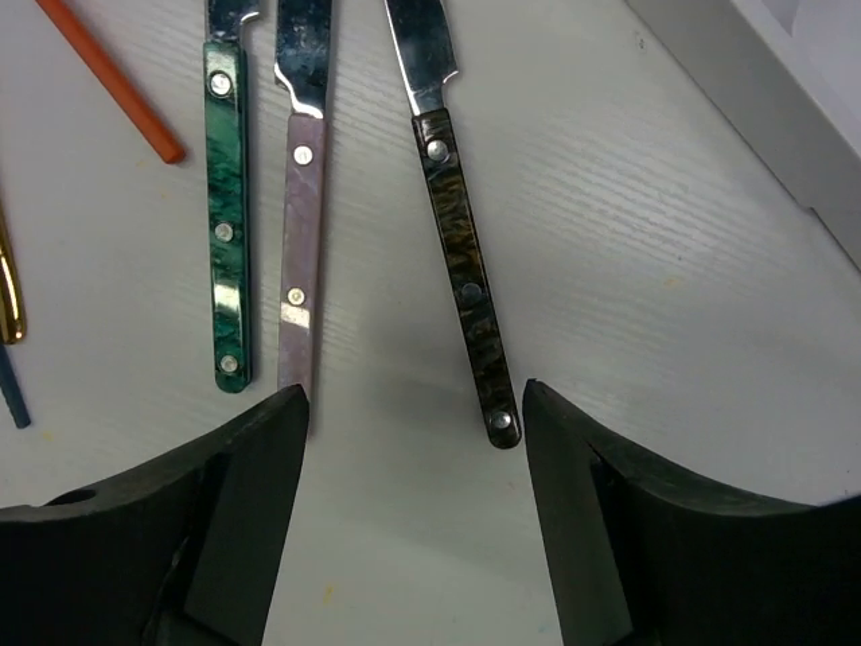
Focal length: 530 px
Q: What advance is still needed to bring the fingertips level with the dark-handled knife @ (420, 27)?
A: 9.1 cm
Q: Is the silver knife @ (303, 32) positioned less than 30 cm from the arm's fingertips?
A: yep
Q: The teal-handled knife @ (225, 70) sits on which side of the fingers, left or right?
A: left
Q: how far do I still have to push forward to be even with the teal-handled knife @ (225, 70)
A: 8.6 cm
